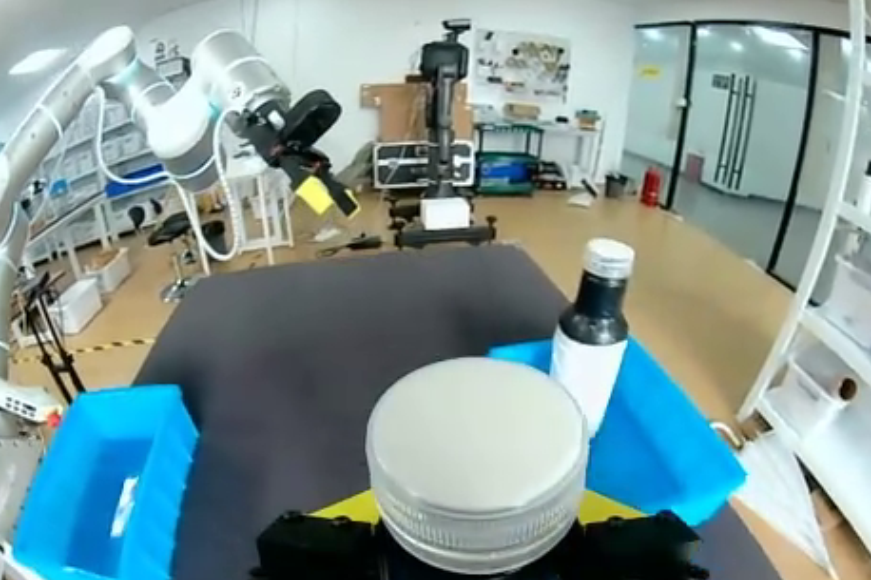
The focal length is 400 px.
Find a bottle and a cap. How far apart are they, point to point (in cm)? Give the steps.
Bottle: pixel (592, 329), depth: about 32.3 cm
Cap: pixel (609, 259), depth: about 29.6 cm
Offset in the image plane: about 5.4 cm
Depth offset = 32.3 - 29.6 = 2.7 cm
Straight-line distance = sqrt(offset in the image plane^2 + depth offset^2) = sqrt(5.4^2 + 2.7^2) = 6.0 cm
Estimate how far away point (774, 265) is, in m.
2.894
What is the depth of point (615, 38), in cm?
365.9
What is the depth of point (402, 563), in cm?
8.1
